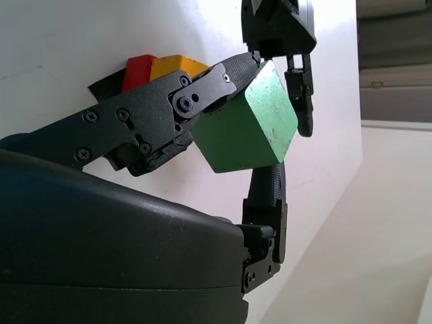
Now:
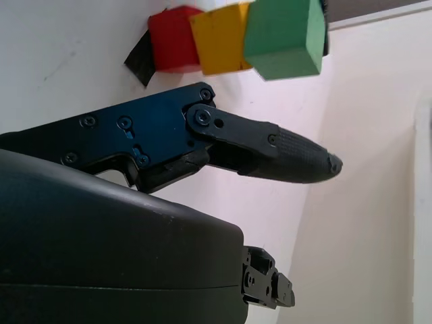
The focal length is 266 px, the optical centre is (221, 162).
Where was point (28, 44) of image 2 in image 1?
out of view
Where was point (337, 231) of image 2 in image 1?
out of view
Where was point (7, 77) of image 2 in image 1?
out of view
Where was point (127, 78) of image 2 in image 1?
[87, 100]
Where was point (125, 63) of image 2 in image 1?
[88, 87]
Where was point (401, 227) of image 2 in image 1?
out of view
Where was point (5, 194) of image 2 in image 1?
on the gripper
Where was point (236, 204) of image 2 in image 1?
hidden
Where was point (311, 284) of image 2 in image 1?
out of view
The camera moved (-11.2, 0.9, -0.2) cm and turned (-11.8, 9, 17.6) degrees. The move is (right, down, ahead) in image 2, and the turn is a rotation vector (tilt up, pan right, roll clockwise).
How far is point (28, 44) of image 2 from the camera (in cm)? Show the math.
Same point in image 1: out of view, so can't triangulate
Depth: about 16.5 cm
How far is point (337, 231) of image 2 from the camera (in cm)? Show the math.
Same point in image 1: out of view, so can't triangulate
Depth: about 52.0 cm
